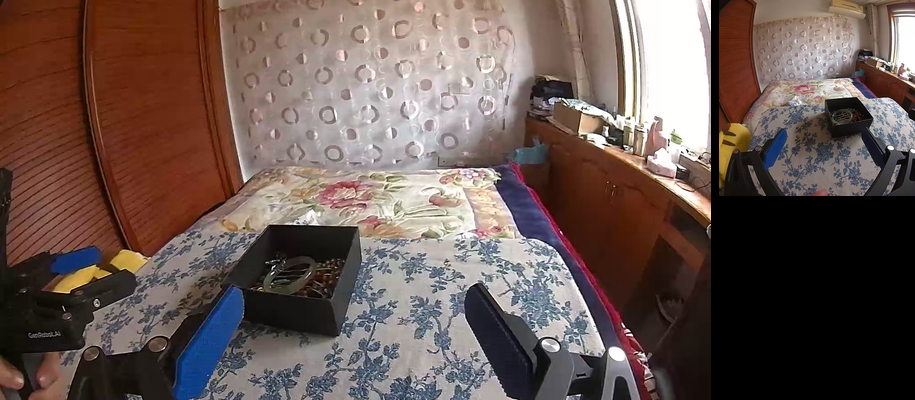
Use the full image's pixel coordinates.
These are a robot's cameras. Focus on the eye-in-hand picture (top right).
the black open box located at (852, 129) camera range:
241 millimetres
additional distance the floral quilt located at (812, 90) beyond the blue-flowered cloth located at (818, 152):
975 millimetres
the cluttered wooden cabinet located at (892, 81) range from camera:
1109 millimetres
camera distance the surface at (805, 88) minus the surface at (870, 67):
-357 millimetres
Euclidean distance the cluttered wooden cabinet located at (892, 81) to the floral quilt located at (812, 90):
1267 millimetres
